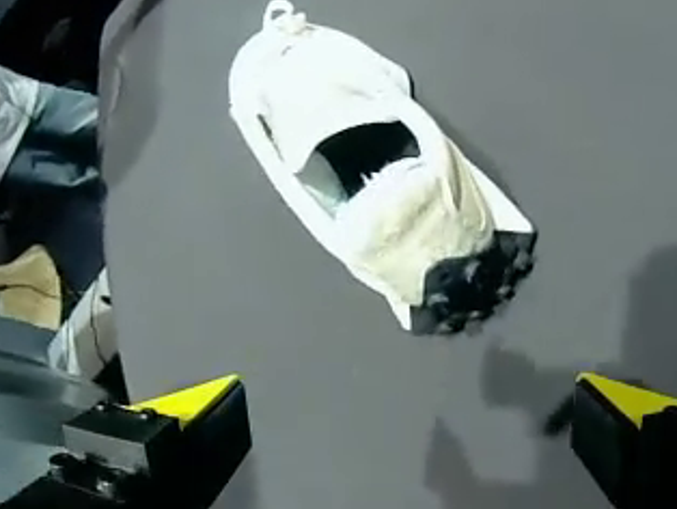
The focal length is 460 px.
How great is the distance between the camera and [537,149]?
0.827 feet

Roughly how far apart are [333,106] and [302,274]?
0.138 metres

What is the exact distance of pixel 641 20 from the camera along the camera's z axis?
0.226 metres

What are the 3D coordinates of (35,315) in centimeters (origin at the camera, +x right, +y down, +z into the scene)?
(-132.1, 28.4, 165.2)

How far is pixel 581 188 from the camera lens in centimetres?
23.2

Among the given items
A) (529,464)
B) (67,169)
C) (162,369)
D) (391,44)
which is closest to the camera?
(529,464)

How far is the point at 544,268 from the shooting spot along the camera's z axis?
0.234 m

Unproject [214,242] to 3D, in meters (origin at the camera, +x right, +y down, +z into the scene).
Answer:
(-0.111, -0.009, 0.398)

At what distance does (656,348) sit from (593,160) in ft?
0.373

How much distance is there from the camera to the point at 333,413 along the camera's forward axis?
28.7 centimetres

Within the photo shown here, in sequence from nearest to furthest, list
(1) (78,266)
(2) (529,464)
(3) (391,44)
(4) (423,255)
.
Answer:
(4) (423,255), (2) (529,464), (3) (391,44), (1) (78,266)

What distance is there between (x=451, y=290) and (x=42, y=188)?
1.634m

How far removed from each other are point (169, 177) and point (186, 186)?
0.135 feet

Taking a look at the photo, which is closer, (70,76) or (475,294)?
(475,294)

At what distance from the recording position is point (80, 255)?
2136mm

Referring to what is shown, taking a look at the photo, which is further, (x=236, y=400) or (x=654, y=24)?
(x=654, y=24)

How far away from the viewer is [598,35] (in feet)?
0.796

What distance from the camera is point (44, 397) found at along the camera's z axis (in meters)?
0.597

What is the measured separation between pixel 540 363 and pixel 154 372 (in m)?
0.343

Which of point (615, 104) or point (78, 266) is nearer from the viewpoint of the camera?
point (615, 104)

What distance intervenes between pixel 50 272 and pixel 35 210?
1.325 metres

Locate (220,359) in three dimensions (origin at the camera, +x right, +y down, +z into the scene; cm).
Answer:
(-9.7, 8.5, 35.7)

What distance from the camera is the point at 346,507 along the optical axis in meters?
0.263
